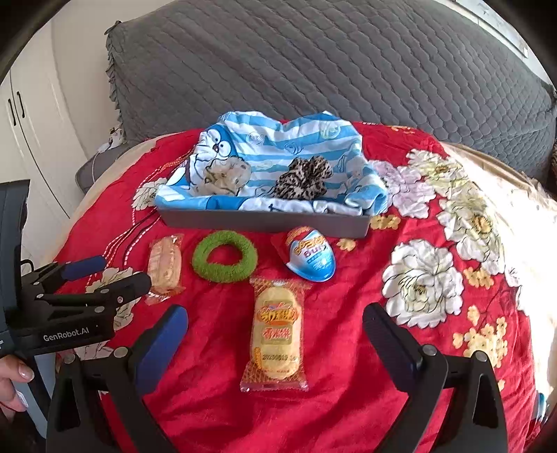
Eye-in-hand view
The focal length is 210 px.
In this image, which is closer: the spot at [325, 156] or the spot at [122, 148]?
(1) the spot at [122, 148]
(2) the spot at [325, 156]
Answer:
(2)
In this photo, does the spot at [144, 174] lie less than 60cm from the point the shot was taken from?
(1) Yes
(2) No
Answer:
(1)
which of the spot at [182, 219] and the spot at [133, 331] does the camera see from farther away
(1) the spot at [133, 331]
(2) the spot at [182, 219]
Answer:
(2)
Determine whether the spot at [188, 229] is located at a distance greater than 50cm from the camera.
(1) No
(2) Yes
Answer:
(1)
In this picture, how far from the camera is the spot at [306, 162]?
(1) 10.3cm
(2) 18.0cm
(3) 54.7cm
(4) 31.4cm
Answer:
(4)
